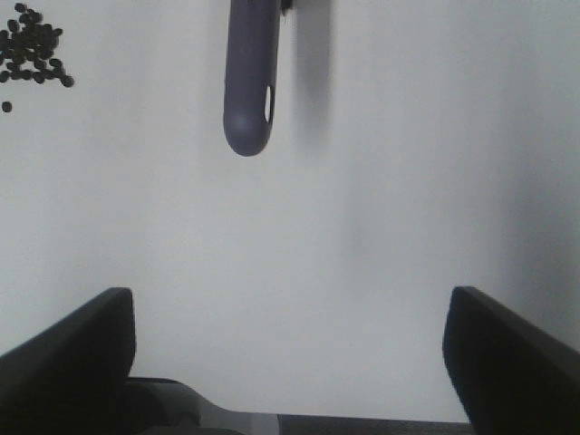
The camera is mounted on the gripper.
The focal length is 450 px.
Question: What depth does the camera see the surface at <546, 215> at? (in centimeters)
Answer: 36.7cm from the camera.

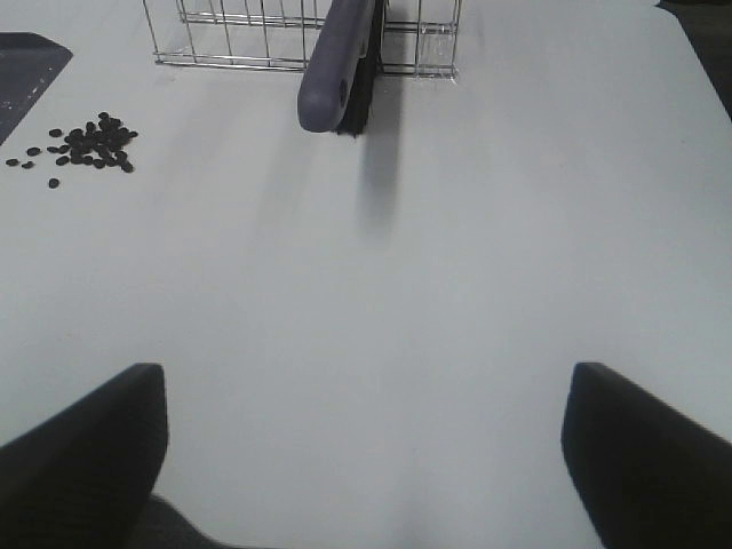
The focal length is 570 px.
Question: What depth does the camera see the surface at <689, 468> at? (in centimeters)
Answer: 8.1cm from the camera.

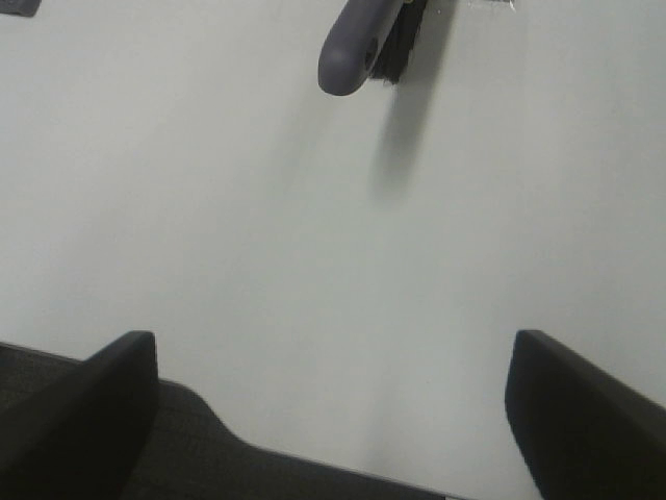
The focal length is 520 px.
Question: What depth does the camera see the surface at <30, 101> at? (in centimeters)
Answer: 43.4cm from the camera.

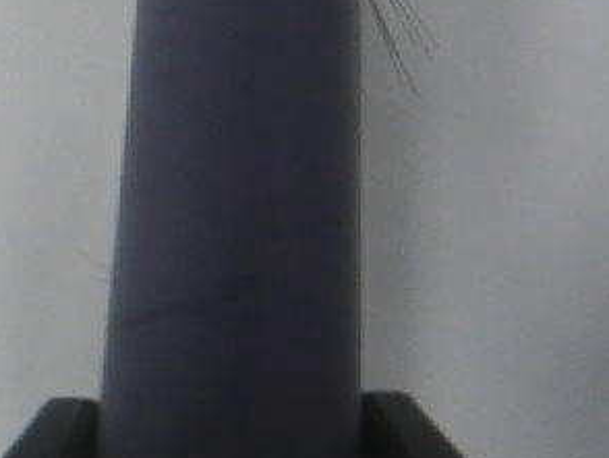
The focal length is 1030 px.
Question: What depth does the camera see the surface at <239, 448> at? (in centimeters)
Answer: 9.7cm from the camera.

